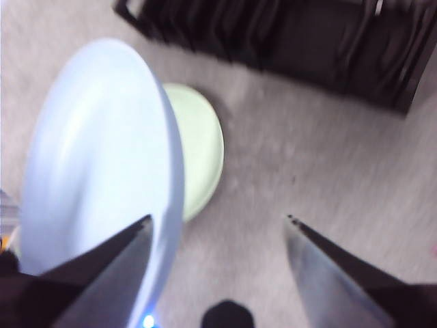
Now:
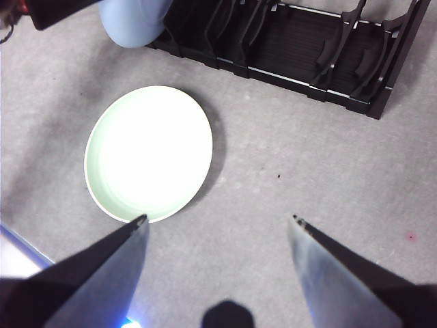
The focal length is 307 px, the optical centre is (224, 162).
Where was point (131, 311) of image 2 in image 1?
[151, 311]
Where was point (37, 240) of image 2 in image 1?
hidden
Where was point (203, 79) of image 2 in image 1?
[216, 75]
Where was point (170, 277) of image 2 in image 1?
[186, 280]
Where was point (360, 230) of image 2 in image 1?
[382, 241]
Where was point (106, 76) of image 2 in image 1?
hidden
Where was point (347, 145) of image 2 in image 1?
[369, 146]
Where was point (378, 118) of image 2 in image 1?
[405, 114]
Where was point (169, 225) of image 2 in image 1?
[184, 229]
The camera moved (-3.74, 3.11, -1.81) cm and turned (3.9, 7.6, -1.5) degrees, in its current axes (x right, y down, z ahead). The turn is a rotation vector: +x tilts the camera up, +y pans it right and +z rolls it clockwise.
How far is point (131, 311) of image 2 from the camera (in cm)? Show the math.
Same point in image 1: (151, 311)
Lens distortion: small
With the camera's turn undone = (151, 311) rotated by (-3.9, -7.6, 1.5) degrees = (98, 342)
Parallax in x = 98 - 131 = -33 px
Pixels from centre = 98 - 224 = -126 px
Depth = (focal length × move right - pixels from centre × move ahead) / parallax = (307 × (-3.74) - (-126) × (-1.81)) / (-33) = (-1148.18 - 228.06) / (-33) = -1376.24 / (-33) = 41.7 cm
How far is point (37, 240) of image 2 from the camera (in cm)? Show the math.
Same point in image 1: hidden, so can't triangulate
Depth ≈ 47.9 cm
